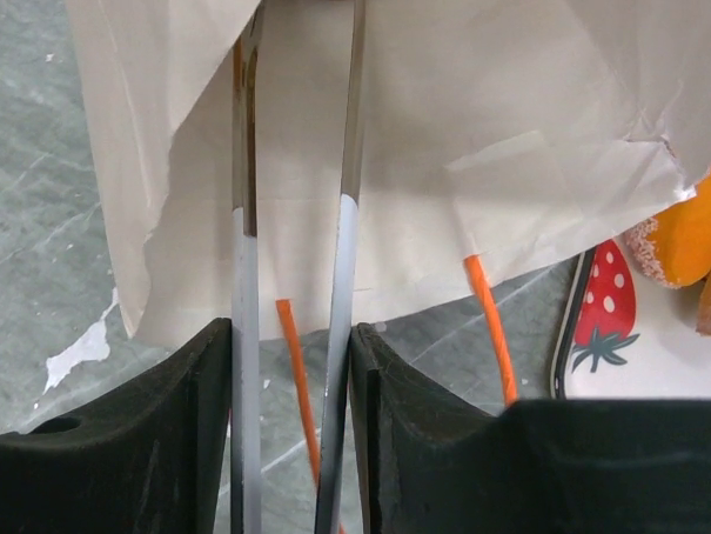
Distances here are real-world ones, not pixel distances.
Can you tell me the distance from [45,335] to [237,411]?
139mm

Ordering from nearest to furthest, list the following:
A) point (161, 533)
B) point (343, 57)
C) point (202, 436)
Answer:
point (161, 533) < point (202, 436) < point (343, 57)

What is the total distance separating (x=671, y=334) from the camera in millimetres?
343

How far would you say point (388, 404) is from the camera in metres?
0.086

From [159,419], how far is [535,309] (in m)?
0.272

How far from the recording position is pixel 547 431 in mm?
35

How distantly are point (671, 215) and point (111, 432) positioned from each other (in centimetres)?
30.4

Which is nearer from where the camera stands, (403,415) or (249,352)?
(403,415)

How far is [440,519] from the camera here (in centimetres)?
5.7

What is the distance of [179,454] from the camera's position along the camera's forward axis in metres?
0.085

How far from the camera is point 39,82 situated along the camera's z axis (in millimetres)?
223

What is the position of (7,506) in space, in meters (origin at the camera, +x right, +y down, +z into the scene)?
(-0.031, 0.021, 0.042)

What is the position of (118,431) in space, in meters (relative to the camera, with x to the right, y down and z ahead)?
(-0.033, 0.023, 0.067)

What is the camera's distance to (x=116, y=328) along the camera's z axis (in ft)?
0.765

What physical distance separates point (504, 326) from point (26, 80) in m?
0.279

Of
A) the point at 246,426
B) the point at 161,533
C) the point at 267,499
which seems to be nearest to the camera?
the point at 161,533

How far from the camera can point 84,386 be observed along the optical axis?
0.228 m

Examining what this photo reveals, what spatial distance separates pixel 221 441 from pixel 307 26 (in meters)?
0.160

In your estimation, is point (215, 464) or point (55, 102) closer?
point (215, 464)

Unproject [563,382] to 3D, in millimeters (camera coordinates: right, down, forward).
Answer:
(117, 66, 298)

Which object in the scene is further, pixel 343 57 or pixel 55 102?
pixel 55 102

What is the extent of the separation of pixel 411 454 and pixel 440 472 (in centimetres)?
1.1

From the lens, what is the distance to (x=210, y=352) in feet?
0.382
